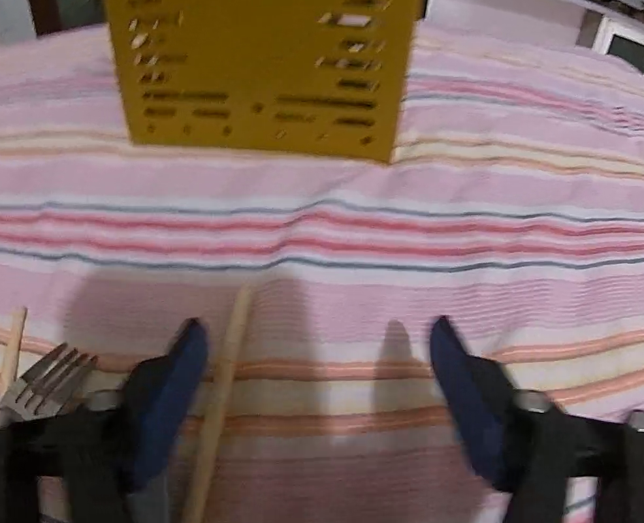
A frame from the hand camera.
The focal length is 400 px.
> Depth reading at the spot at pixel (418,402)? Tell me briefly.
The depth is 0.127 meters.
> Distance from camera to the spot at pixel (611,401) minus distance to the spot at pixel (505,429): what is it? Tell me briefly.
Just about 0.052 meters.
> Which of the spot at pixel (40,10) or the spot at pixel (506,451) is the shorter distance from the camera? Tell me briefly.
The nearer one is the spot at pixel (506,451).
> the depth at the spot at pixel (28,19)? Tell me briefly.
It's 1.114 meters away.
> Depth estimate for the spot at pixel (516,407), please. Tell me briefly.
It's 0.076 meters away.
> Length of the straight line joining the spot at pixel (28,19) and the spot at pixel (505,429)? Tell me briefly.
Around 1.929 meters.
